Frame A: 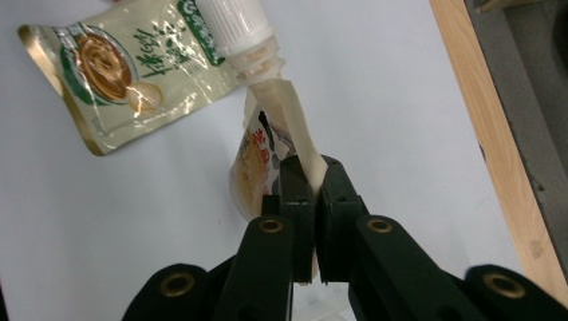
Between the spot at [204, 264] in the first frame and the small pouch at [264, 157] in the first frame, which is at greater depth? the spot at [204, 264] in the first frame
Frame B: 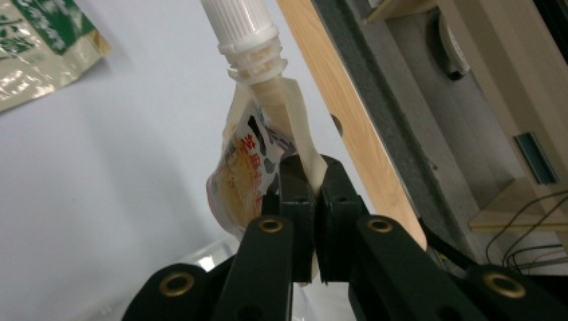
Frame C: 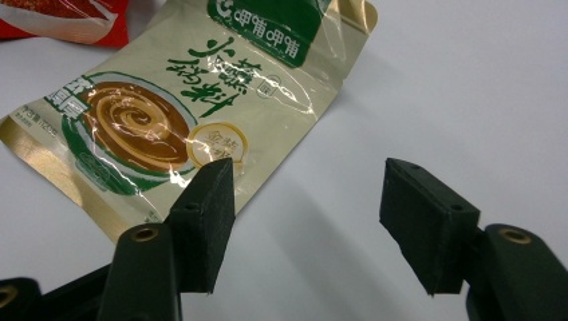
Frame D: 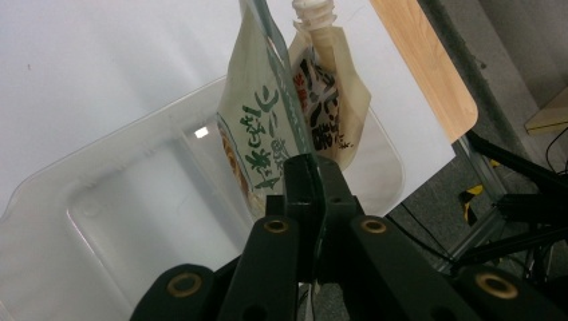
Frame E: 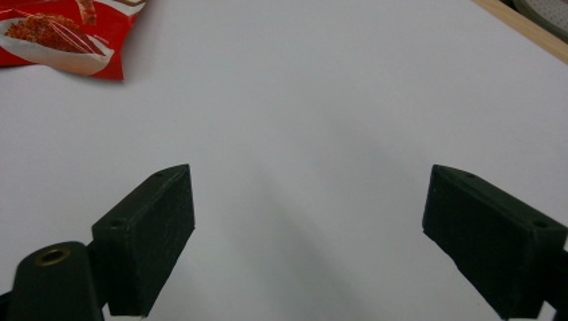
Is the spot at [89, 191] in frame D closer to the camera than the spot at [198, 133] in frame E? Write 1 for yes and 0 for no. 0
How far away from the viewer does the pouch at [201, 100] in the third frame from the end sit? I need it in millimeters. around 154 mm
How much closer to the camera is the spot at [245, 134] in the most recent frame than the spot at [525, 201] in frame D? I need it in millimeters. 893 mm
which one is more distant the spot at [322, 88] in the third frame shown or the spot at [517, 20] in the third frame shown the spot at [517, 20] in the third frame shown
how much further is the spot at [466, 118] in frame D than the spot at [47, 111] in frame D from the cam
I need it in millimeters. around 158 mm
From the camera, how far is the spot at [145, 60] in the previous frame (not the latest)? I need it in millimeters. around 253 mm
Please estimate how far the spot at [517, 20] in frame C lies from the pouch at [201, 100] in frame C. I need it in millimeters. around 262 mm
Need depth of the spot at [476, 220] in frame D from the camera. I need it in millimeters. around 1152 mm
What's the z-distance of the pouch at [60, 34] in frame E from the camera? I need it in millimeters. around 188 mm
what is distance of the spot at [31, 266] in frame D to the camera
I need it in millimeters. around 212 mm
